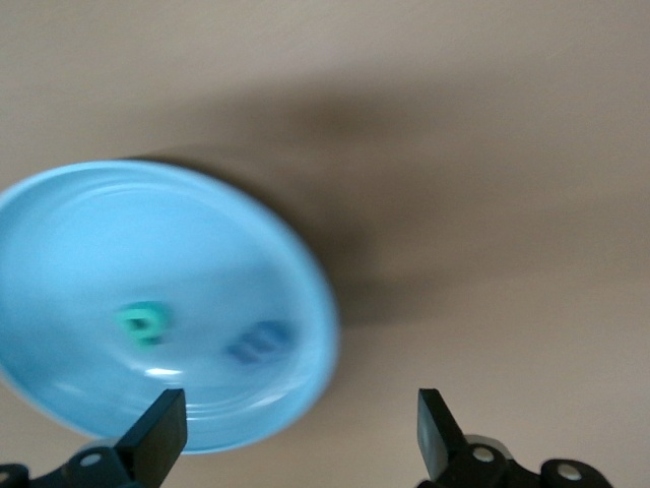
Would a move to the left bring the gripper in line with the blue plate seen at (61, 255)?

Yes

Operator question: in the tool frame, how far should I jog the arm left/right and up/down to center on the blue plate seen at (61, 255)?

Aligning the claw with the blue plate seen at (61, 255) in the gripper's frame takes 13.8 cm left and 5.3 cm up.

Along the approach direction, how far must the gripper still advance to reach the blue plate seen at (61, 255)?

The fingertips would draw level with the blue plate seen at (61, 255) after a forward move of 5.7 cm.

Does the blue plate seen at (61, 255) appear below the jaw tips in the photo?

No.

